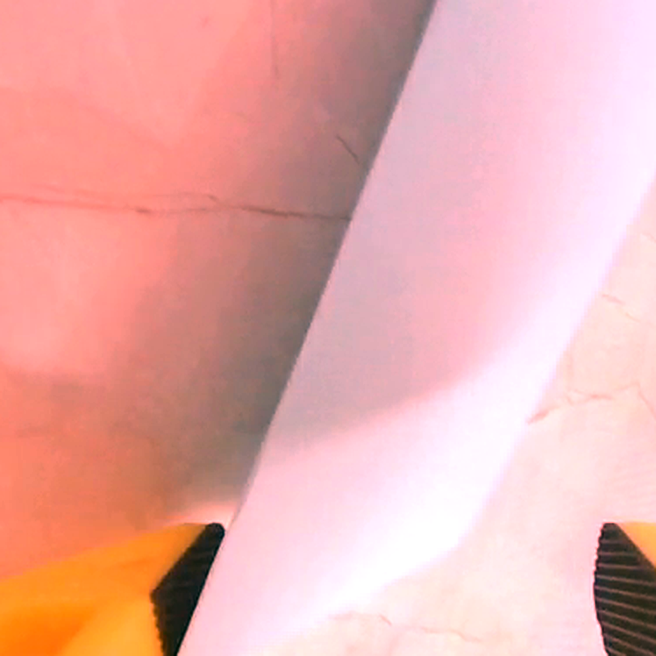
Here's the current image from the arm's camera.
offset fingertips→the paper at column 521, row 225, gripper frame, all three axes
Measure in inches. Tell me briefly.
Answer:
0.7 inches to the right, 1.3 inches up and 1.7 inches forward in the gripper frame.
